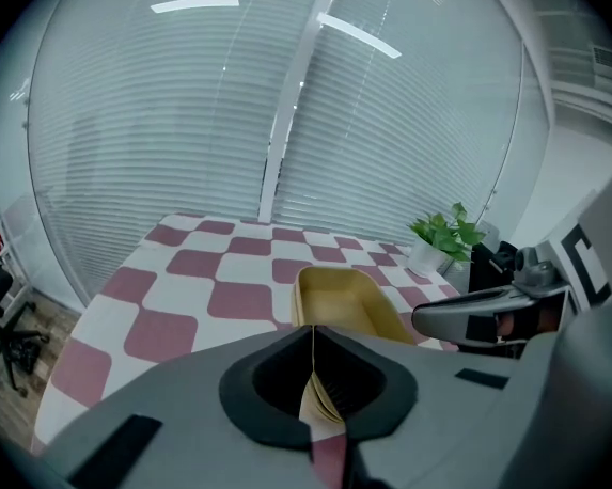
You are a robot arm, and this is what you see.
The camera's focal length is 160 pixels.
| the spot at (329, 101) depth (from camera) | 32.5 centimetres |
| distance camera to the containers at (343, 295) | 22.6 centimetres |
